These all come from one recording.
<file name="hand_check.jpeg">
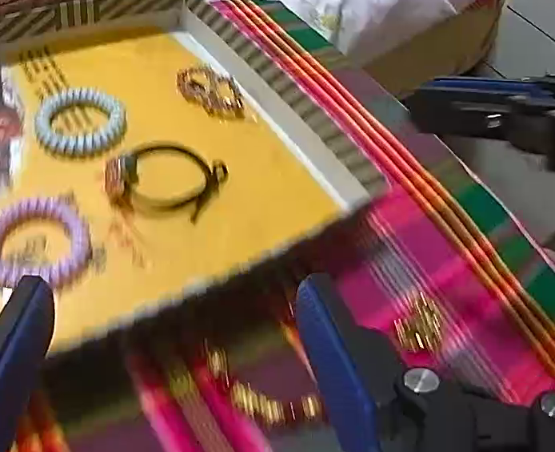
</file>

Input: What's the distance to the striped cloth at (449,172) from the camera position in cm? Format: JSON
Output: {"result_cm": 34.3}
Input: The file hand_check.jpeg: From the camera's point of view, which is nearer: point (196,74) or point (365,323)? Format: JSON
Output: {"result": "point (365,323)"}
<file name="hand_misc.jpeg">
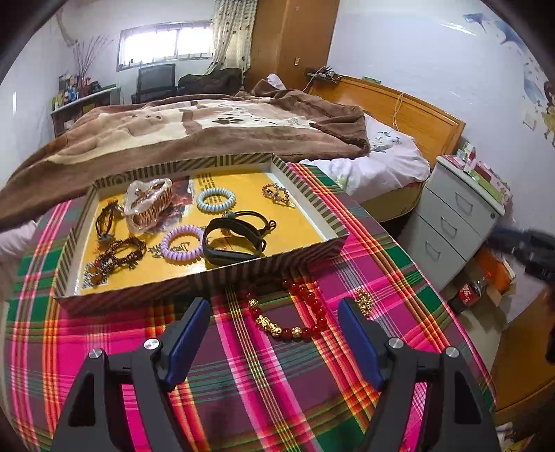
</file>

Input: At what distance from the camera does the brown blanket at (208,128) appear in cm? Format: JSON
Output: {"result_cm": 65.1}
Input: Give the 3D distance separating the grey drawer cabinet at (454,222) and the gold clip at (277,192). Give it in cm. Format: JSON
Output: {"result_cm": 88.2}
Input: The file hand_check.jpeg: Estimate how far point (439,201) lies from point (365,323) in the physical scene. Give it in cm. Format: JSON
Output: {"result_cm": 11.6}
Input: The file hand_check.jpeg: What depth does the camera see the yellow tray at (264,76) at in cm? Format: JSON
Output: {"result_cm": 31.7}
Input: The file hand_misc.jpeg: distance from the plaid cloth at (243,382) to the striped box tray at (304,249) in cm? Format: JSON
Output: {"result_cm": 13.5}
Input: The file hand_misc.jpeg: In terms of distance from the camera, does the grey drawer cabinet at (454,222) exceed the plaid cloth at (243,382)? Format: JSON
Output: {"result": true}
